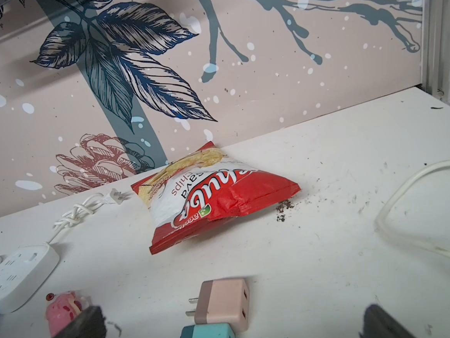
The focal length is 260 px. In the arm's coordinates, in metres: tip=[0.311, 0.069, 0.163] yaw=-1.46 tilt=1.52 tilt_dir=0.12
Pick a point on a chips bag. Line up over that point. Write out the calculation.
Chips bag: at (216, 201)
Where the gripper would land: below the picture
Gap right in the picture ≈ -0.044 m
Gap up in the picture ≈ 0.188 m
Picture right, in the arm's axes = (cos(yaw), sin(yaw)) = (cos(-1.46), sin(-1.46)) = (0.111, -0.994)
Picture up, in the arm's axes = (-sin(yaw), cos(yaw)) = (0.994, 0.111)
Move = gap right · picture right + gap up · picture up = -0.044 · (0.111, -0.994) + 0.188 · (0.994, 0.111) = (0.182, 0.065) m
New position = tip + move = (0.311, 0.069) + (0.182, 0.065) = (0.493, 0.134) m
Length of the move = √(0.182² + 0.065²) = 0.193 m
Lined up to begin with (within 0.02 m)? 0.193 ≥ 0.02, so no
